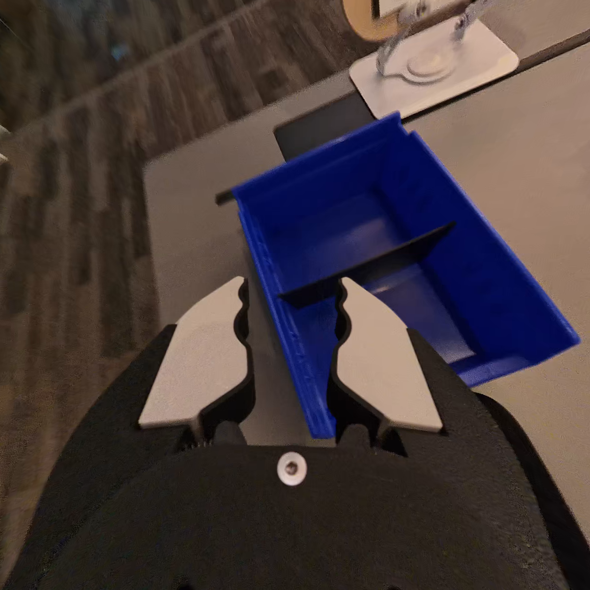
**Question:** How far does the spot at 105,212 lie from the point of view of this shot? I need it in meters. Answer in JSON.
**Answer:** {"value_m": 1.61}

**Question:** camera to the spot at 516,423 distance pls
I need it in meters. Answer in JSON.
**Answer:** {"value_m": 0.24}

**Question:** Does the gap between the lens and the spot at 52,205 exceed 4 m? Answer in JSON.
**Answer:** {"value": false}

